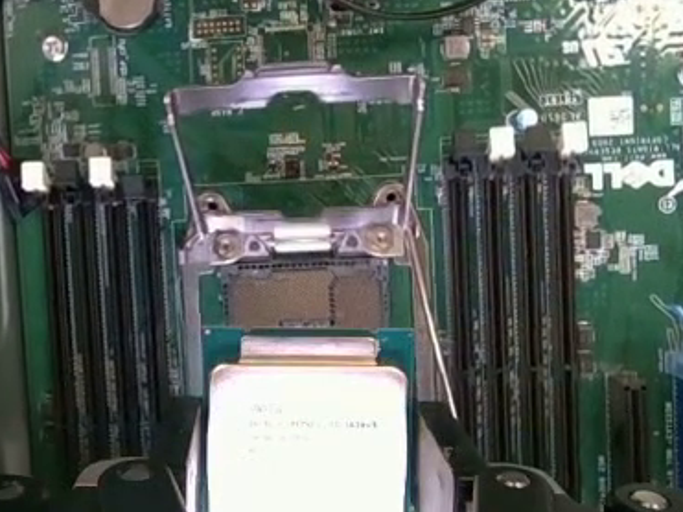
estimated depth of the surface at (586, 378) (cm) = 23.4
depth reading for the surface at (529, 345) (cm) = 22.8
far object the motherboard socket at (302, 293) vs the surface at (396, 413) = motherboard socket at (302, 293)
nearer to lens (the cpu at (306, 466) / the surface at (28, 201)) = cpu at (306, 466)
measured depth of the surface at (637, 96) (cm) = 22.6
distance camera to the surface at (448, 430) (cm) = 13.7
